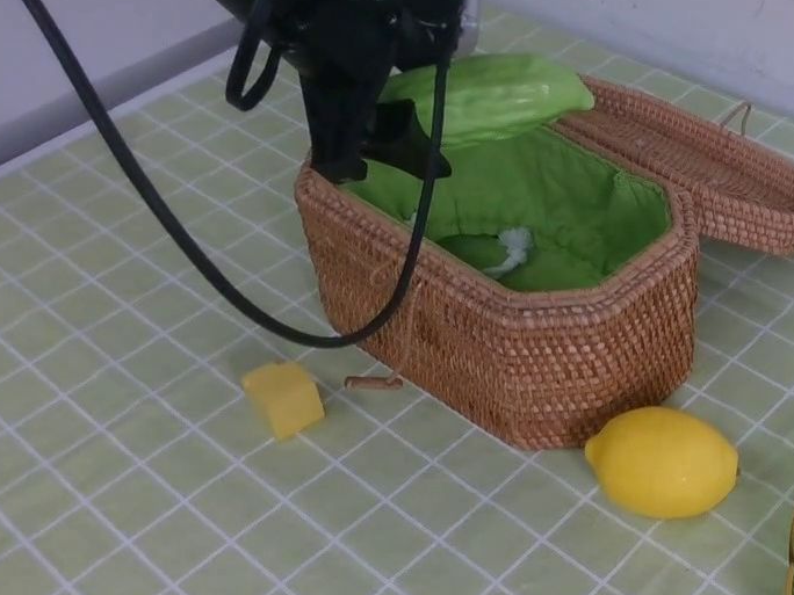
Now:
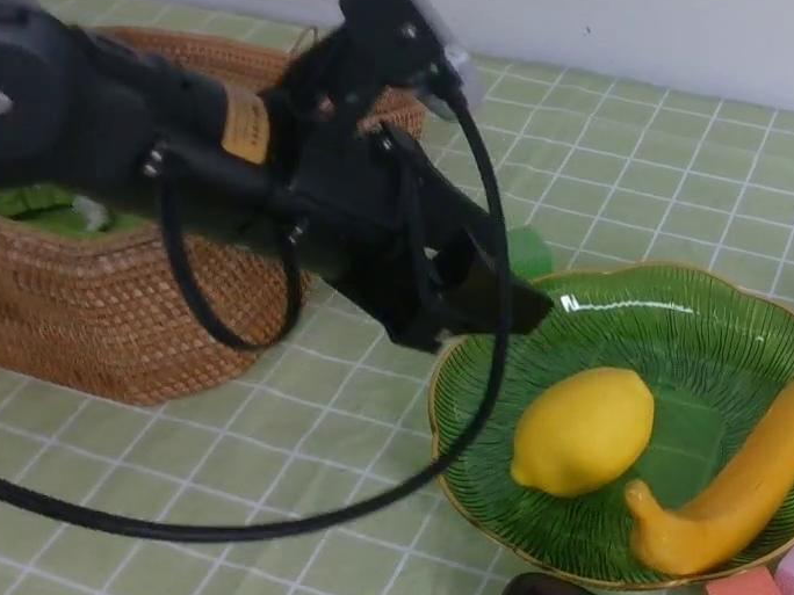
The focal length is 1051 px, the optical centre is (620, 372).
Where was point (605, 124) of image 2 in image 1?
out of view
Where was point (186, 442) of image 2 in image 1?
[548, 496]
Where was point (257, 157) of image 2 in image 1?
moved
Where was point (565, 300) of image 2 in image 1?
out of view
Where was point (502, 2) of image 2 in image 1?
out of view
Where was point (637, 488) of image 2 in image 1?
out of view
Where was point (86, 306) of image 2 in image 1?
[499, 354]
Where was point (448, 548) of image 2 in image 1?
out of view
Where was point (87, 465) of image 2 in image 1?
[459, 494]
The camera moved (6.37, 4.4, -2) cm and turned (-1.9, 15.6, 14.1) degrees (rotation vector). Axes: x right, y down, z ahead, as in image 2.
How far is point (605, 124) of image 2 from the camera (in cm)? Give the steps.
Same point in image 1: out of view, so can't triangulate
Depth ≈ 87.2 cm
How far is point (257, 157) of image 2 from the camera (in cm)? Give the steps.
Same point in image 1: it moved, so can't triangulate
Depth ≈ 39.2 cm
